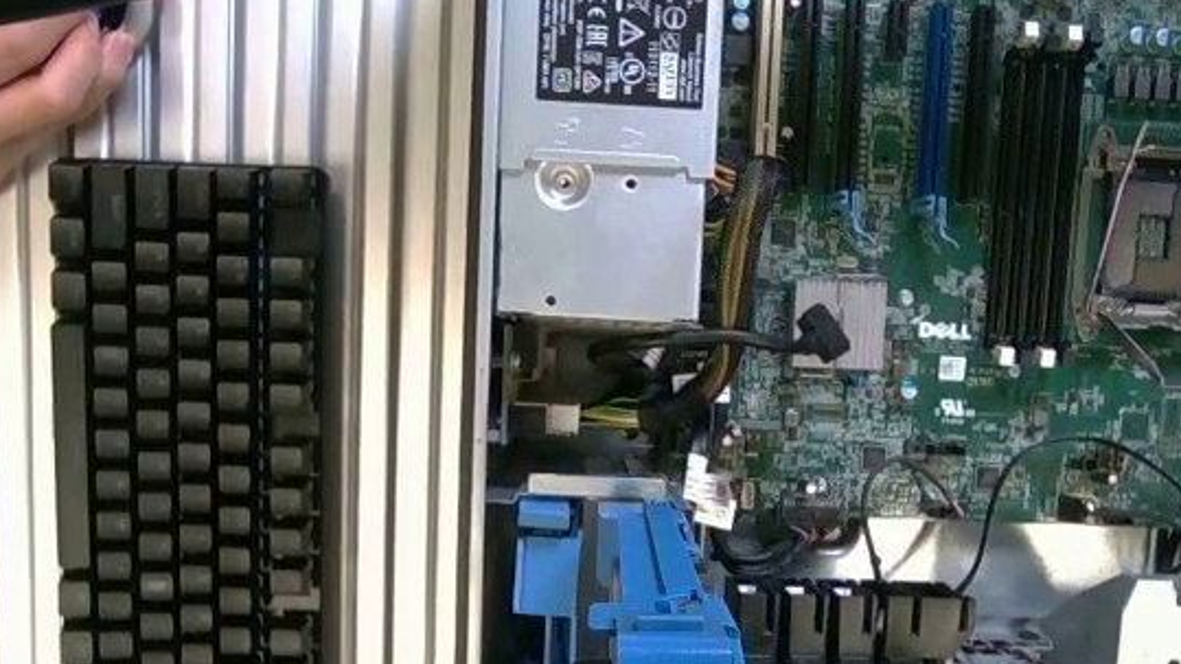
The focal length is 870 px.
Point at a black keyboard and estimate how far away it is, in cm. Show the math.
Pixel: (185, 283)
Opposite edges: (60, 534), (318, 534)
Size in pixels = 318 - 60 = 258 px
Actual size ≈ 12.2 cm
Depth = focal length × actual size / size in pixels = 870 × 12.2 / 258 = 41.1 cm
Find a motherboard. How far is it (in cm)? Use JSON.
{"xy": [1041, 207], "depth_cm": 41.5}
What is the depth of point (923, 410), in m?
0.426
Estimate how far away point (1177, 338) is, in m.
0.428
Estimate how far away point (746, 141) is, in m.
0.406
